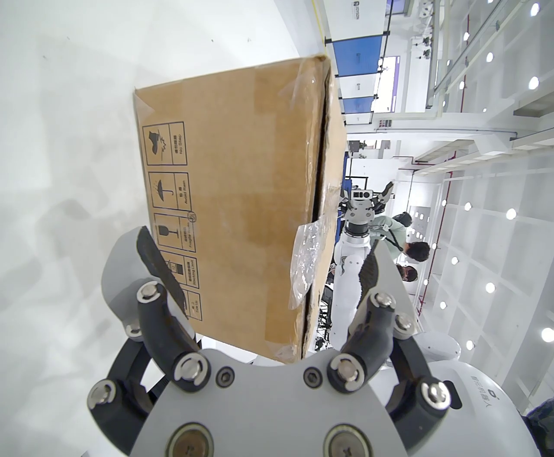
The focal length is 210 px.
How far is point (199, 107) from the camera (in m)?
0.155
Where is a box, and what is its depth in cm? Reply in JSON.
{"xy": [243, 152], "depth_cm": 15.1}
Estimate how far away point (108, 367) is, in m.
0.181
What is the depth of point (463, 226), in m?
4.530
